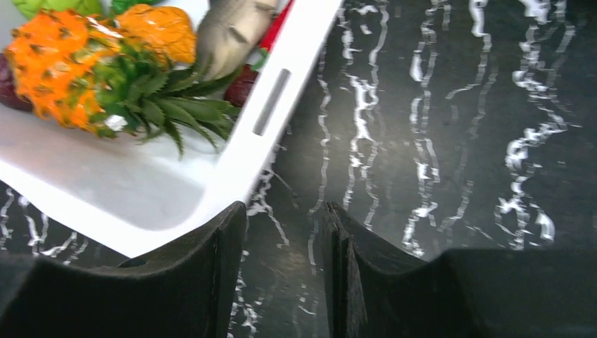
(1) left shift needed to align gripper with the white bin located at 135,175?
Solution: yep
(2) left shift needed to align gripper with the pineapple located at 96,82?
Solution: yep
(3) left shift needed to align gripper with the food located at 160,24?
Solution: yep
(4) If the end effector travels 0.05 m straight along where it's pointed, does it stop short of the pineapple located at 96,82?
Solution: yep
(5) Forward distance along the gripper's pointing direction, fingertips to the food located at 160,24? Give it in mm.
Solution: 215 mm or so.
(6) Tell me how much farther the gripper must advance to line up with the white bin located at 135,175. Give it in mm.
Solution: About 79 mm along the axis.
